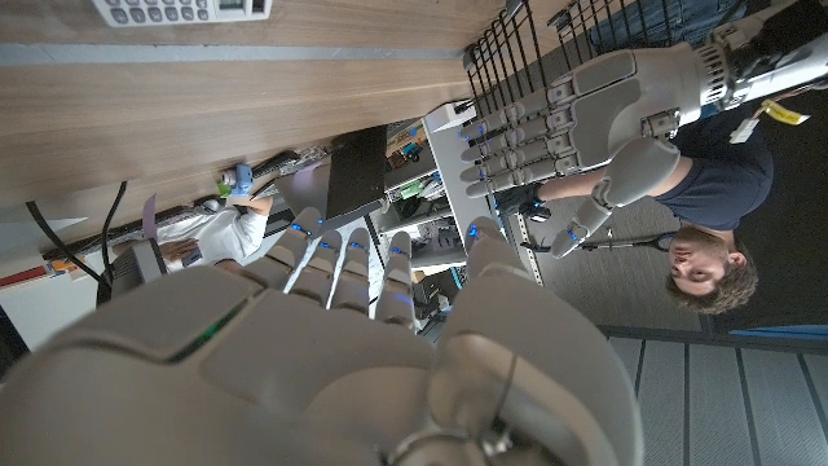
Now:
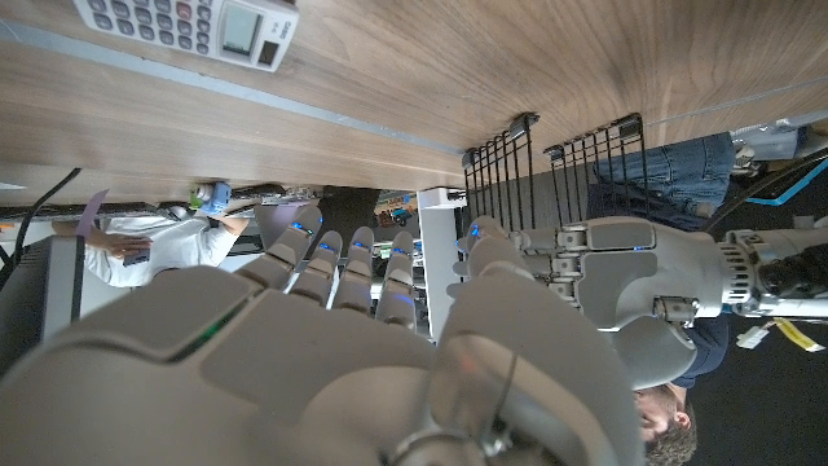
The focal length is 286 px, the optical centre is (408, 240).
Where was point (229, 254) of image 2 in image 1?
[265, 235]
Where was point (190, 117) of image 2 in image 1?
[204, 96]
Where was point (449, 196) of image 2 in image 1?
[457, 110]
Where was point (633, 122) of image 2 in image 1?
out of view
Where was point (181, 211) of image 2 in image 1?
[214, 203]
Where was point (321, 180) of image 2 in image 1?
[330, 131]
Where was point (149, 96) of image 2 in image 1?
[166, 85]
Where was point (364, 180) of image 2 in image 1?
[370, 118]
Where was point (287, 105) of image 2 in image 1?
[284, 54]
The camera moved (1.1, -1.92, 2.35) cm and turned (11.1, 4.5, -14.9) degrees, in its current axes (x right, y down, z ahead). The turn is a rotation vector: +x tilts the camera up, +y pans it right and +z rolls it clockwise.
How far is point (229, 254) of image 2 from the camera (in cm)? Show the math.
Match in image 1: (265, 235)
Lens distortion: small
Without the rotation = (265, 235) rotated by (-11.1, -4.5, 14.9) degrees = (235, 250)
Parallax in x = 235 - 229 = 6 px, too small to triangulate
Depth by eye ~ 174.2 cm
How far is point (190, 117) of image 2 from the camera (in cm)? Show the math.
Match in image 1: (204, 96)
Lens distortion: small, but non-square pixels can throw off triangulation
Depth by eye ~ 24.5 cm
